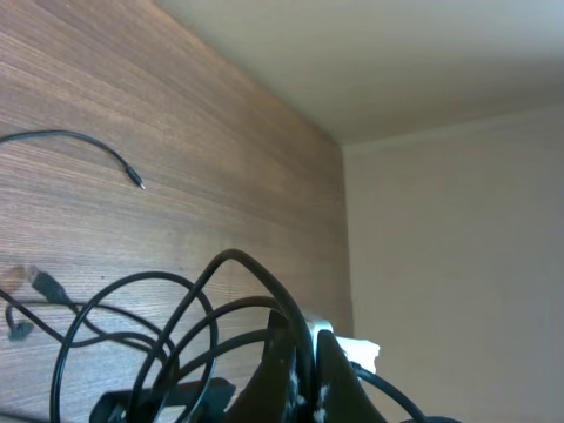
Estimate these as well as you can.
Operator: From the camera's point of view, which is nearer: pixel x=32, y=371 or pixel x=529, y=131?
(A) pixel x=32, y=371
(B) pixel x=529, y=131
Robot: (A) pixel x=32, y=371
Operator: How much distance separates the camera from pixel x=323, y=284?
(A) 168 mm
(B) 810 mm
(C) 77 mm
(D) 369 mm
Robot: (B) 810 mm
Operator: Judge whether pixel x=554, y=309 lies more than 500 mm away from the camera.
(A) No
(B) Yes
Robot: (B) Yes
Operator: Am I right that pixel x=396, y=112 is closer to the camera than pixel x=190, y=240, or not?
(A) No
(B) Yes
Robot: (A) No
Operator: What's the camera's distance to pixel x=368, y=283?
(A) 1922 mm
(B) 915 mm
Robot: (B) 915 mm
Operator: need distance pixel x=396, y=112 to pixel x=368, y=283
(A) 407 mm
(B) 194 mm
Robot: (A) 407 mm
